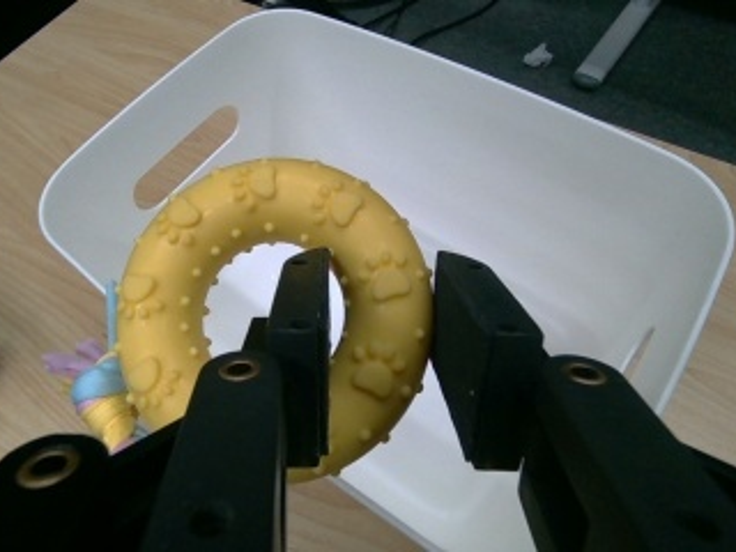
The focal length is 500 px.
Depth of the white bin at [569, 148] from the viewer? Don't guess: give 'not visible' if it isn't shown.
approximately 24 centimetres
